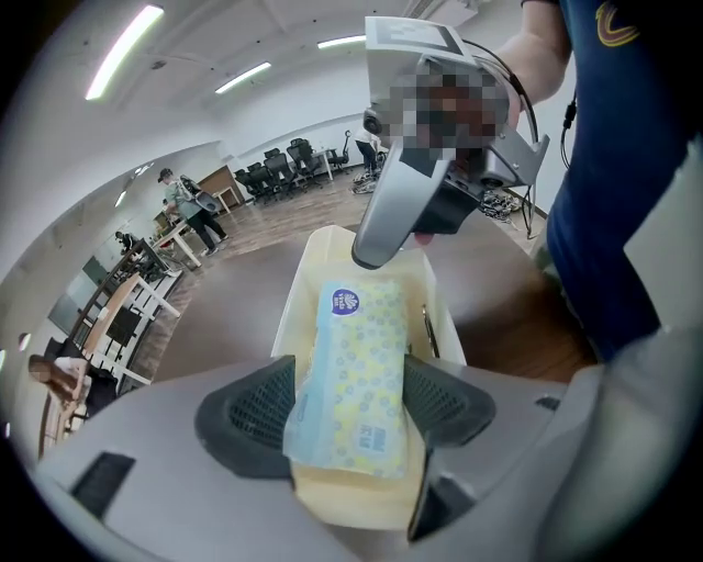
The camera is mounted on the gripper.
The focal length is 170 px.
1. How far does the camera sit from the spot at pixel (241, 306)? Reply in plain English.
Roughly 0.29 m from the viewpoint.
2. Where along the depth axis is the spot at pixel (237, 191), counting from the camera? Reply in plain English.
Estimated at 4.24 m.
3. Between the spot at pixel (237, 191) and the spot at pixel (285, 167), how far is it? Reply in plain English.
Roughly 2.44 m in a straight line.
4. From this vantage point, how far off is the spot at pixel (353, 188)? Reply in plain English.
I'd estimate 2.94 m.
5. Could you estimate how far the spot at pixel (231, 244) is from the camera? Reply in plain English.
2.47 m.
